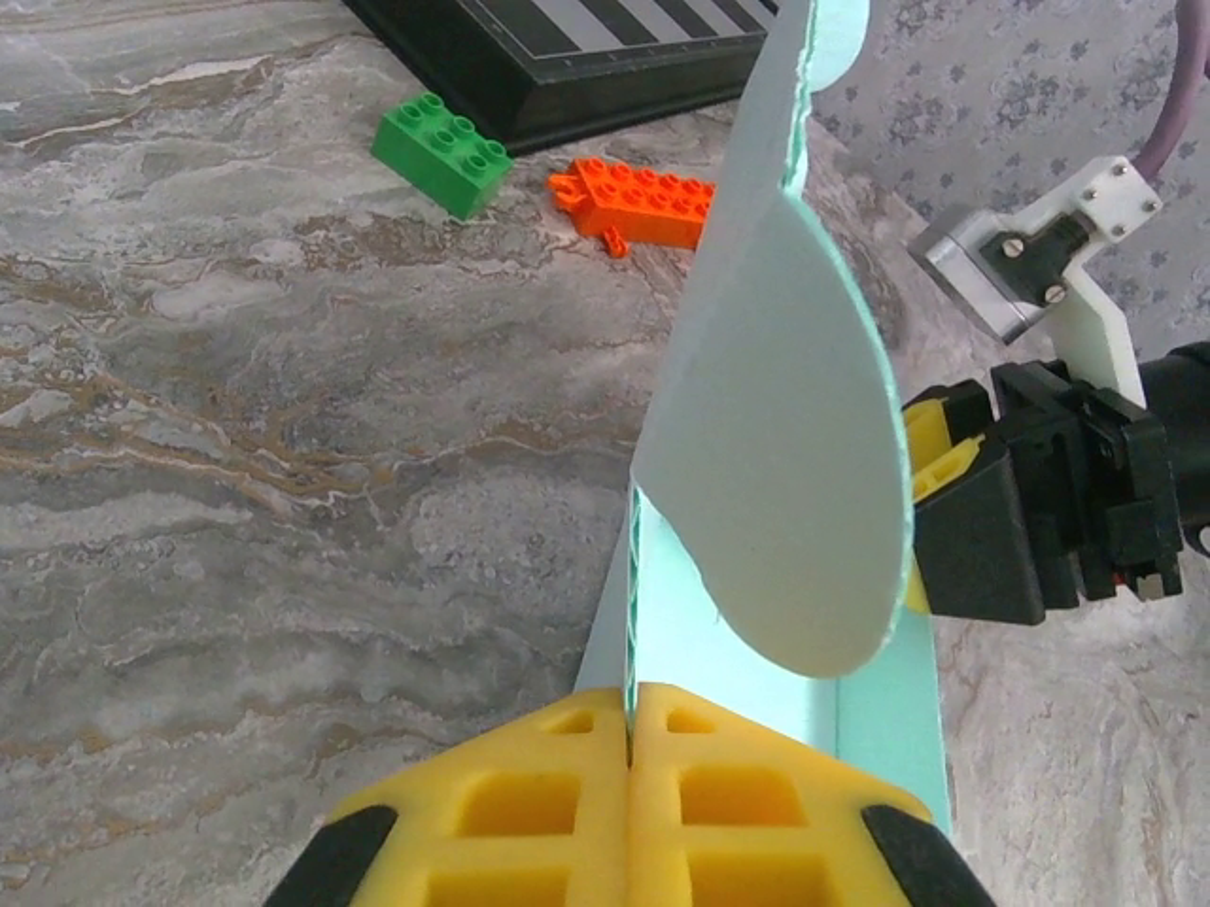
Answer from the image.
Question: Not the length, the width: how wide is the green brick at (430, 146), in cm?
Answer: ~5.1 cm

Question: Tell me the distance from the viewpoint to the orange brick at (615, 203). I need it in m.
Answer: ~0.345 m

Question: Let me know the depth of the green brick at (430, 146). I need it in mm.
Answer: ~298 mm

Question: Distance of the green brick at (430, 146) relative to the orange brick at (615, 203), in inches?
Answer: ~3.5 in

